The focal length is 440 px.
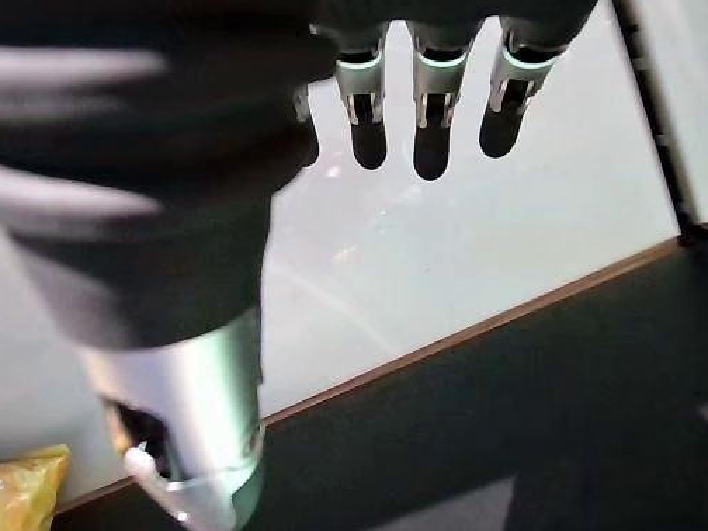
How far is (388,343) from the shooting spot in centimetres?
40.7

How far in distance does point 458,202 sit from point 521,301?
10.4 cm

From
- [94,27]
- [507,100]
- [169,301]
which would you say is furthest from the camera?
[507,100]

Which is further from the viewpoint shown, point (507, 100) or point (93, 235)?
point (507, 100)

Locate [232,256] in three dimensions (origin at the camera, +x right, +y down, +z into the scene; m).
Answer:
(-0.018, -0.001, 0.065)

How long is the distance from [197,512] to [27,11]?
0.281 ft

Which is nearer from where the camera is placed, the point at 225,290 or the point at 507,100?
the point at 225,290

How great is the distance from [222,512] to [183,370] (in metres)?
0.036

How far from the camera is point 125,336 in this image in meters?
0.067

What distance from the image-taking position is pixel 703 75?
0.327 m

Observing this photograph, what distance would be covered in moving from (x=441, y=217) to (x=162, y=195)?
0.340 m

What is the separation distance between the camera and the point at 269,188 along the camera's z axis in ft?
0.201

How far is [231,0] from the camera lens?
1.85 inches

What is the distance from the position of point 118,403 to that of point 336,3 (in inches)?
2.91

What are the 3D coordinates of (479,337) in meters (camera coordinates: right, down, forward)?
(0.110, 0.063, 0.384)

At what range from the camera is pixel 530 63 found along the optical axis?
4.81 inches

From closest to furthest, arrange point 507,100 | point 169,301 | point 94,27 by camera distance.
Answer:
point 94,27 < point 169,301 < point 507,100

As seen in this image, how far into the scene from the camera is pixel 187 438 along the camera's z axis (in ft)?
0.262

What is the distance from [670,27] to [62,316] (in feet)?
1.361

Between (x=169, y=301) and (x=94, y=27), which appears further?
(x=169, y=301)

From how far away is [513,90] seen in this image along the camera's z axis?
0.140m

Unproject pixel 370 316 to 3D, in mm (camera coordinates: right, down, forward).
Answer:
(15, 47, 402)

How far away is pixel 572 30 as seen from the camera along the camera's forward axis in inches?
3.54
